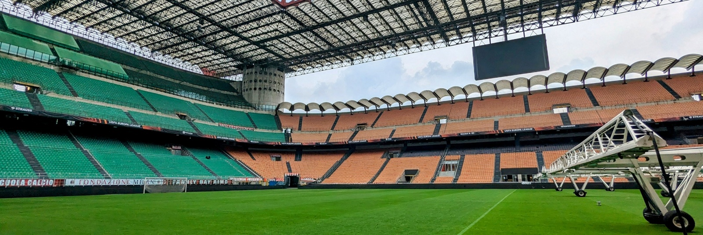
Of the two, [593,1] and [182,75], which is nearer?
[593,1]

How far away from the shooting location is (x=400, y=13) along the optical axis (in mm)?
36281

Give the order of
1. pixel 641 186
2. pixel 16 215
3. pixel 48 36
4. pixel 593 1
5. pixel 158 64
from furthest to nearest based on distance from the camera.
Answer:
pixel 158 64 > pixel 48 36 > pixel 593 1 > pixel 16 215 > pixel 641 186

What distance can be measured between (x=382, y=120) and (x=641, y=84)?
3503 cm

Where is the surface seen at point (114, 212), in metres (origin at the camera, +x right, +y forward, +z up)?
(-8.17, 11.88, -3.26)

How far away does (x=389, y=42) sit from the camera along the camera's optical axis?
42.3 meters

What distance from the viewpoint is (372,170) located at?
4753 cm

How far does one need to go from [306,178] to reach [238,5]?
25227mm

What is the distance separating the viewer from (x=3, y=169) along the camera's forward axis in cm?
2408

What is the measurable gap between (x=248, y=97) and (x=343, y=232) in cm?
5549

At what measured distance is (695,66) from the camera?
142ft

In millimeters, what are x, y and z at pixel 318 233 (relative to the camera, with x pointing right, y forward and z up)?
(-711, 7500, -2511)

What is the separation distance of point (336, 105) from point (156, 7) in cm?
3219

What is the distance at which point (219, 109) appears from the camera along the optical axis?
53969 millimetres

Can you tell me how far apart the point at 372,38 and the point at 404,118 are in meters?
17.7

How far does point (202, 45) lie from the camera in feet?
151

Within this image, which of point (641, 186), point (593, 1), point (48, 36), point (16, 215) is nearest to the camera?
point (641, 186)

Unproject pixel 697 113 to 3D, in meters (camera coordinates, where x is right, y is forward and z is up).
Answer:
(35.77, 35.69, 0.36)

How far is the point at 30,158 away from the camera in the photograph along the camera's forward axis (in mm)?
26984

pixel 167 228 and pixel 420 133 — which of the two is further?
pixel 420 133

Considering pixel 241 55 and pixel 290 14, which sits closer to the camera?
pixel 290 14

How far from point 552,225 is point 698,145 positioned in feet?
130

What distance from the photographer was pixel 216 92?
190 ft
